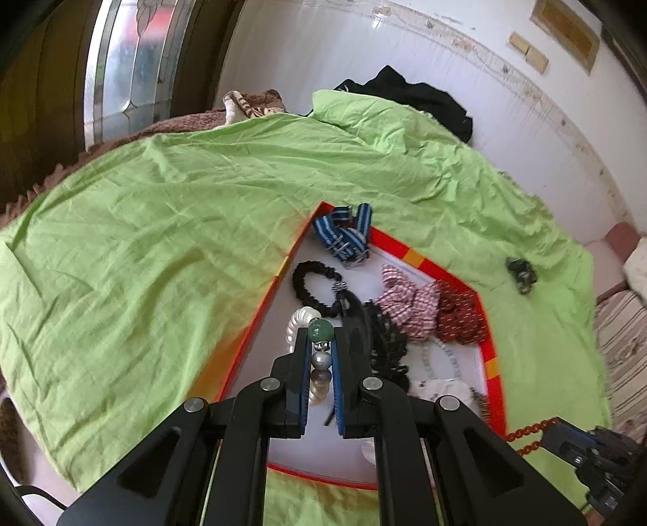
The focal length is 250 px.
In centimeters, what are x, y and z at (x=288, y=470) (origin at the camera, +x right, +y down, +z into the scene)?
(-1.8, 11.0, 10.3)

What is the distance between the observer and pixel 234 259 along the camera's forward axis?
214 mm

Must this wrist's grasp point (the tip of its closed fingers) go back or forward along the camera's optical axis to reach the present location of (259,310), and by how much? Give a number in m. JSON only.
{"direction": "forward", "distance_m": 0.032}

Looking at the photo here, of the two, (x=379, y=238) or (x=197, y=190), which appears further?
(x=379, y=238)

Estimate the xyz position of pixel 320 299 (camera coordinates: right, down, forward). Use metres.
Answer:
(-0.002, 0.026, 0.221)

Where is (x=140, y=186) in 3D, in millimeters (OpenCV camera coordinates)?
(-206, -96, 215)

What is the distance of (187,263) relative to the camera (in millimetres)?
184

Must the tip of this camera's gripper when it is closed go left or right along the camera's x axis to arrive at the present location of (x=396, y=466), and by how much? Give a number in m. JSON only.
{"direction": "right", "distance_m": 0.018}

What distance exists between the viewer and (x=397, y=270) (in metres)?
0.25

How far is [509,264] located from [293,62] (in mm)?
990

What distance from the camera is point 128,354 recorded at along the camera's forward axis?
0.12 metres

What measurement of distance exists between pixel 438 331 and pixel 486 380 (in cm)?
9.5

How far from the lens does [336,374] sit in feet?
0.29

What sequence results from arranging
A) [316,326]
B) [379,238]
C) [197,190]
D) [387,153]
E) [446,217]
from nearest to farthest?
[316,326] < [197,190] < [379,238] < [387,153] < [446,217]

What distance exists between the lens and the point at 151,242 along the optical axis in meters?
0.18

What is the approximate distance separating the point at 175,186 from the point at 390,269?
25.4 centimetres

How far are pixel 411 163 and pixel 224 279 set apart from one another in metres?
0.47

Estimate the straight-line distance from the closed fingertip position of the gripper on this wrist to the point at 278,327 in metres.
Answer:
0.07

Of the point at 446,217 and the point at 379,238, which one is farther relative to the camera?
the point at 446,217

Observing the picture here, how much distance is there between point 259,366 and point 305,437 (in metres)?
0.06

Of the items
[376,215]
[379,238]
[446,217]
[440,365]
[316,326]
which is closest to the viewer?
[316,326]

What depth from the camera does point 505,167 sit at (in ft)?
2.22

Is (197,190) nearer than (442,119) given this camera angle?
Yes

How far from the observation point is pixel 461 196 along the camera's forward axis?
1.690 ft

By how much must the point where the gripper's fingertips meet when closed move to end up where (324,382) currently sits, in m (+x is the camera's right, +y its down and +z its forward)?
(0.001, 0.017, -0.022)

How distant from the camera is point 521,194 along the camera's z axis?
0.49 m

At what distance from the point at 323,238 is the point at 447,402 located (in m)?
0.21
